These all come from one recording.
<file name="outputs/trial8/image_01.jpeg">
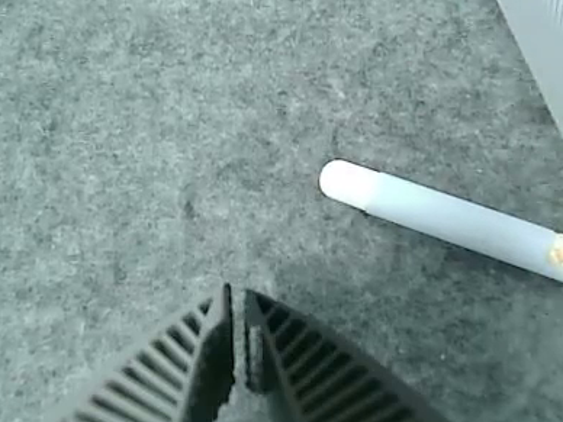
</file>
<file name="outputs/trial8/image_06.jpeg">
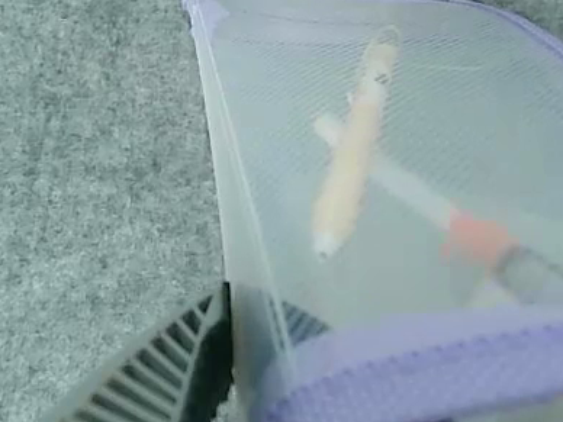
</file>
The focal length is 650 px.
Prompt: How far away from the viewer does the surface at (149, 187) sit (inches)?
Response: 10.4

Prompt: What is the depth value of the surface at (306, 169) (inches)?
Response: 7.6

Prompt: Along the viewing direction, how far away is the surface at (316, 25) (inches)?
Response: 7.7

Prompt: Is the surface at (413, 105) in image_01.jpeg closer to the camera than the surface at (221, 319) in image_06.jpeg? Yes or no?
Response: no

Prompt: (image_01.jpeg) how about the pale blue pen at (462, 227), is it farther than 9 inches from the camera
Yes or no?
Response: no

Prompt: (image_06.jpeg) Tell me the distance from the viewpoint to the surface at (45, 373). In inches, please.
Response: 10.3

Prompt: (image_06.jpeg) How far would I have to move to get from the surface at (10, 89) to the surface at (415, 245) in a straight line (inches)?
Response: 6.7

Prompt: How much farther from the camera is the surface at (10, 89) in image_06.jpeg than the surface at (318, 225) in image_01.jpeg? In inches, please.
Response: 2.8

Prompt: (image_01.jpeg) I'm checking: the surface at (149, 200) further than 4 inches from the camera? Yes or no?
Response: yes

